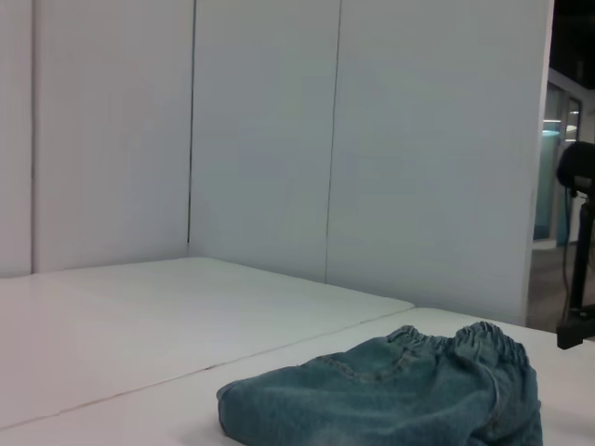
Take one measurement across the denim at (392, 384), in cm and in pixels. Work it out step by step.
Physical size ≈ 24.6 cm
Edge pixels: (230, 384), (536, 384)
Apparent size = 536 - 230 = 306 px
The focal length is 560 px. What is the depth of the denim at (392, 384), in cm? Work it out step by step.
Depth = focal length × physical size / apparent size = 560 × 24.6 / 306 = 45.0 cm
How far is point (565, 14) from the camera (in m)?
4.29
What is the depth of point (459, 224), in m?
0.98
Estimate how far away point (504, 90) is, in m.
0.92
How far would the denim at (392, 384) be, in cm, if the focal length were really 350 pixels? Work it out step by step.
Depth = focal length × physical size / apparent size = 350 × 24.6 / 306 = 28.1 cm
